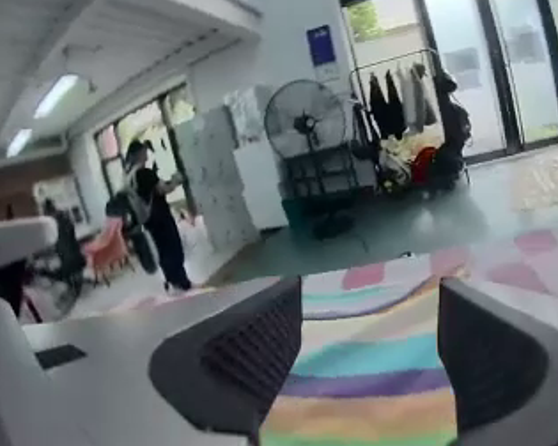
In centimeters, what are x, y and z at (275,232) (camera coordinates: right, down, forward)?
(-4.1, 11.4, 328.9)

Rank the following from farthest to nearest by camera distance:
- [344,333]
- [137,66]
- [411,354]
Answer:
[137,66], [344,333], [411,354]

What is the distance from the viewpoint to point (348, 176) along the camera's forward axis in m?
3.03

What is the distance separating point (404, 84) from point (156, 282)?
12.465 feet

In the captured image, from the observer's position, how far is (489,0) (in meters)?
1.68

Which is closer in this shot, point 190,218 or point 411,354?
point 411,354

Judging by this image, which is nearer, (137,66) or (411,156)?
(411,156)

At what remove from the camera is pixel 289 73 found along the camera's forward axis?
2910 mm

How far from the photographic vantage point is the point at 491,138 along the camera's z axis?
2377mm

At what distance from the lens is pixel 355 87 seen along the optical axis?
267.1cm

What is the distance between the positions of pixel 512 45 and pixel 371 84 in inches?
73.58

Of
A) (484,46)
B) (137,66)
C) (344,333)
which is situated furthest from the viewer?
(137,66)

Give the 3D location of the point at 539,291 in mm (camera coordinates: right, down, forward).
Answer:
(277, 100, 214)

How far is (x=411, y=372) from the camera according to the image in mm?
217

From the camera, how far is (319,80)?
2782 mm

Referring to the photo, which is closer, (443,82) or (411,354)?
(411,354)

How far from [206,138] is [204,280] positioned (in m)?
1.65

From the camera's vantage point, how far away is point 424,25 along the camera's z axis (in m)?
2.18

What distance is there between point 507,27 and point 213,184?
4187 mm

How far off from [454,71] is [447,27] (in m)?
0.57

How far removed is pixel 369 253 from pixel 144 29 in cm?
331.6

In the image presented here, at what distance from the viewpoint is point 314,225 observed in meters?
2.86

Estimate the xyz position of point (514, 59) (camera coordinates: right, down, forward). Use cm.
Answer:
(263.1, -180.0, 184.6)
